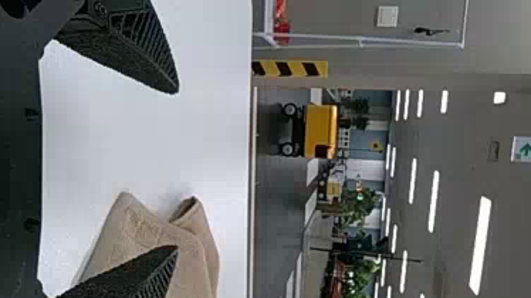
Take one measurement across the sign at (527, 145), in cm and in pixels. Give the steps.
Actual size: about 22.9 cm
Edges: (527, 136), (527, 162)
Size in pixels = 162 - 136 = 26 px
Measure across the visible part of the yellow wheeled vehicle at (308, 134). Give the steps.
Actual size: about 71.2 cm
Edges: (308, 158), (310, 105)
Size in pixels = sqrt((310 - 308)^2 + (158 - 105)^2) = 53 px
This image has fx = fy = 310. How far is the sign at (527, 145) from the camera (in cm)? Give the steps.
Distance = focal length * actual size / size in pixels = 310 * 22.9 / 26 = 273.0 cm
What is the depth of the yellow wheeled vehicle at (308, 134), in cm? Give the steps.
Distance = focal length * actual size / size in pixels = 310 * 71.2 / 53 = 416.5 cm
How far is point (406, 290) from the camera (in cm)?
820.4
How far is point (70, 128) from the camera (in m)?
0.242
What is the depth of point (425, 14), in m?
1.895
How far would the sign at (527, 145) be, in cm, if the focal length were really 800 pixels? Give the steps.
Distance = focal length * actual size / size in pixels = 800 * 22.9 / 26 = 704.6 cm
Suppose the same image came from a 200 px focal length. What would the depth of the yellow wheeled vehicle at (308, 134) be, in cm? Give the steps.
Distance = focal length * actual size / size in pixels = 200 * 71.2 / 53 = 268.7 cm
